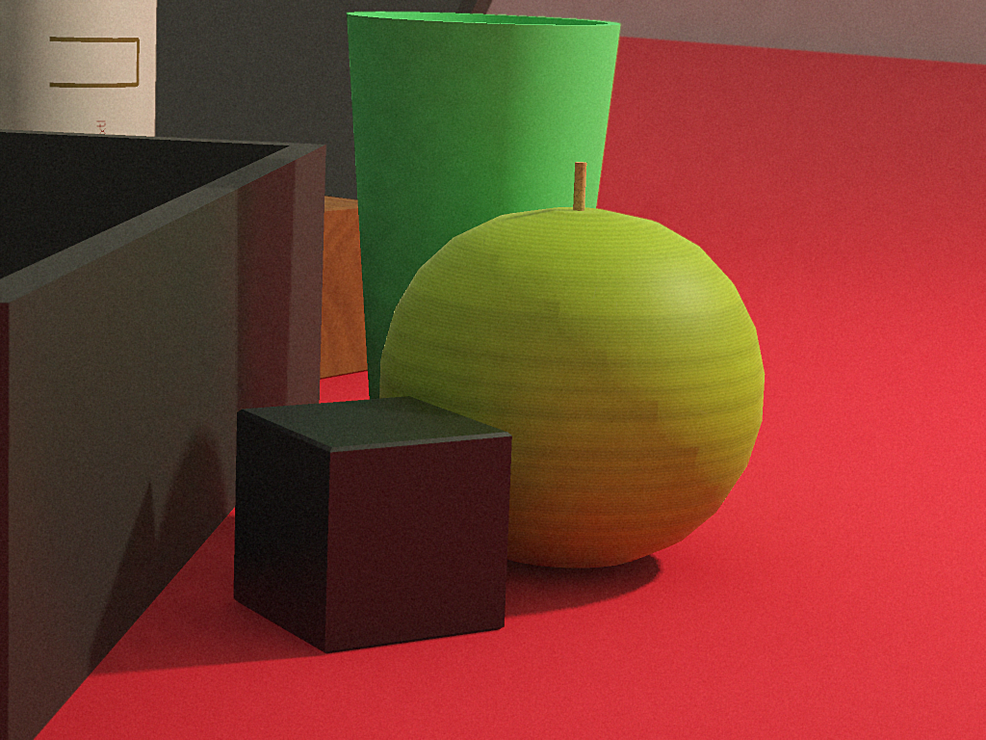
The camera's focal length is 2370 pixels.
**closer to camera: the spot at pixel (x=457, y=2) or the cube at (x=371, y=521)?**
the cube at (x=371, y=521)

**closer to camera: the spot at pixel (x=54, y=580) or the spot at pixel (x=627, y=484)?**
the spot at pixel (x=54, y=580)

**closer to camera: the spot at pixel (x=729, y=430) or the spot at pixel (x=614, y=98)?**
the spot at pixel (x=729, y=430)

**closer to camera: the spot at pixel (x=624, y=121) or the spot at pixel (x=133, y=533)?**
the spot at pixel (x=133, y=533)

